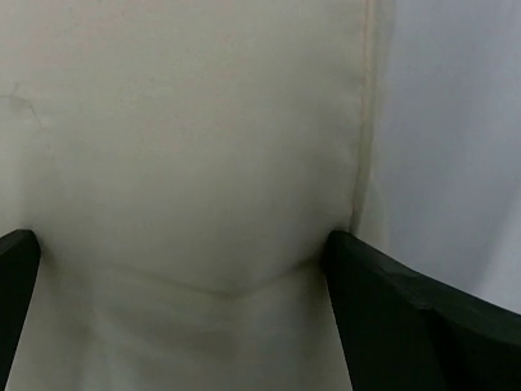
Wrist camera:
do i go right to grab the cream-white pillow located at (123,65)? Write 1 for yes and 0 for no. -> 0
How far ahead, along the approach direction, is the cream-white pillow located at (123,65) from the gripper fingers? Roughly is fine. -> Roughly 0.03 m.
